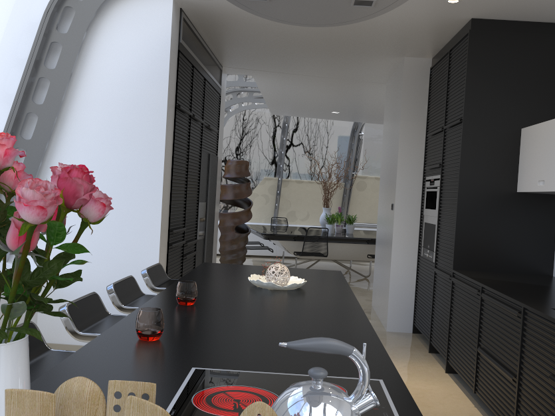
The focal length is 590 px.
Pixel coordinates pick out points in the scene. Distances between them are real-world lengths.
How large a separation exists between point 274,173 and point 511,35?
843 centimetres

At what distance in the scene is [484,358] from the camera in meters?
3.90

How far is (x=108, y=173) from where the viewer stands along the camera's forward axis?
4798 millimetres

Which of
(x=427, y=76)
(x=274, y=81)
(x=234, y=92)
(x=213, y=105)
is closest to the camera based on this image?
(x=427, y=76)

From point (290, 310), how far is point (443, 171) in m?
3.10

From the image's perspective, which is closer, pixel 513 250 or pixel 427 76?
pixel 513 250

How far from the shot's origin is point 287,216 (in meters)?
13.2

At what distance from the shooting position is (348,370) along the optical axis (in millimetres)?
1805

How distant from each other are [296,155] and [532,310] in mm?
9911

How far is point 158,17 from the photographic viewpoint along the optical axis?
475 cm

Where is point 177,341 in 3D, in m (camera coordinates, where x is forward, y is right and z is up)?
(2.04, -0.35, -0.46)

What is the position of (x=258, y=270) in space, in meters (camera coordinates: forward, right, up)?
(4.05, -0.13, -0.43)

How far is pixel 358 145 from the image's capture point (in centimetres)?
1279

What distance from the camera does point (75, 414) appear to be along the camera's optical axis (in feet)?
2.26

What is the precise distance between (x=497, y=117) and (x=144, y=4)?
298cm

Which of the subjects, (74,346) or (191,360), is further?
(74,346)

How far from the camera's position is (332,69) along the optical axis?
6.99 metres

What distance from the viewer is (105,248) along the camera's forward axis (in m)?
4.81

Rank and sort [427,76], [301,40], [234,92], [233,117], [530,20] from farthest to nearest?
1. [233,117]
2. [234,92]
3. [427,76]
4. [301,40]
5. [530,20]

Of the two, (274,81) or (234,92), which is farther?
(234,92)

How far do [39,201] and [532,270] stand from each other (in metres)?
4.69

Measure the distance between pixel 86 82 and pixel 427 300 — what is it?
3.64m

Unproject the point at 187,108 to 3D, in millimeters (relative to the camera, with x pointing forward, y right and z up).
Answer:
(5444, -830, 913)
